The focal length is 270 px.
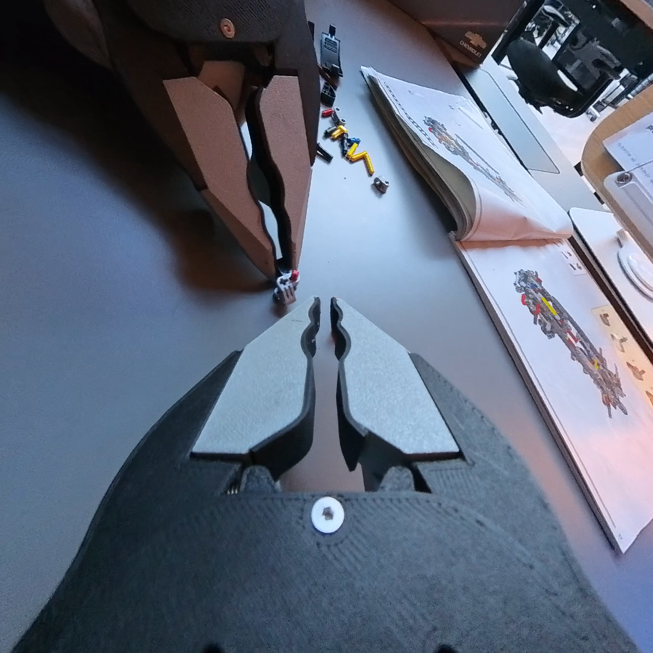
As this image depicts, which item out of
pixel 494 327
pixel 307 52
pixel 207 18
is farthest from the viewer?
pixel 494 327

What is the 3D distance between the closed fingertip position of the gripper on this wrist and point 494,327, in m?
0.174

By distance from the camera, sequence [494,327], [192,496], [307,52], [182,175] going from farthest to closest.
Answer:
1. [494,327]
2. [182,175]
3. [307,52]
4. [192,496]

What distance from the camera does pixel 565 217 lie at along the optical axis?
0.328m

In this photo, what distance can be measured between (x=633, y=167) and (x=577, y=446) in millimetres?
299

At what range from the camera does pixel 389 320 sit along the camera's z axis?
0.665ft

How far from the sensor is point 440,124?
336mm

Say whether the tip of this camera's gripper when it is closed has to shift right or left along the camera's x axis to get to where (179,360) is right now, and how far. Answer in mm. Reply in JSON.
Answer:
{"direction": "left", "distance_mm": 77}

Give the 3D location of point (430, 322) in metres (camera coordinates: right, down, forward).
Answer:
(0.082, -0.003, 0.216)

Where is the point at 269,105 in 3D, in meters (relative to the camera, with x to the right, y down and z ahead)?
(-0.028, -0.109, 0.135)

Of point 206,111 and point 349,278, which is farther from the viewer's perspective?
point 349,278

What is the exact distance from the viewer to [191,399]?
7.7 centimetres

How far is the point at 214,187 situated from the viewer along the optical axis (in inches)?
5.28

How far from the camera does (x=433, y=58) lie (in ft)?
1.460

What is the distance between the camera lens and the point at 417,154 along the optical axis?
288 millimetres

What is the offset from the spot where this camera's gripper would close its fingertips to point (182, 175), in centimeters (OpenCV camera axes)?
(-9.9, -9.0, 3.7)

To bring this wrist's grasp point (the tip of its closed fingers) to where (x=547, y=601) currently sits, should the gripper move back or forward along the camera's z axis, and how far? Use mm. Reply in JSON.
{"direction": "back", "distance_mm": 112}

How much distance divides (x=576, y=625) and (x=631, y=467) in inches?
11.53

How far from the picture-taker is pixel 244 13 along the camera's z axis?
0.115 meters

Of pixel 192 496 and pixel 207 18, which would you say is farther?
pixel 207 18

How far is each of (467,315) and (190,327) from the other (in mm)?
214

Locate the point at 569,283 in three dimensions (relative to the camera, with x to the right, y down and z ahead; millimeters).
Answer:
(268, -47, 301)

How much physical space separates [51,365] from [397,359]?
152 millimetres

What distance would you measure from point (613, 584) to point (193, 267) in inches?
13.32

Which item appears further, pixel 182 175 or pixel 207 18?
pixel 182 175

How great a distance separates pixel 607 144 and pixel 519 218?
0.148m

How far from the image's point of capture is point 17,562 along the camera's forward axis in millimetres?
99
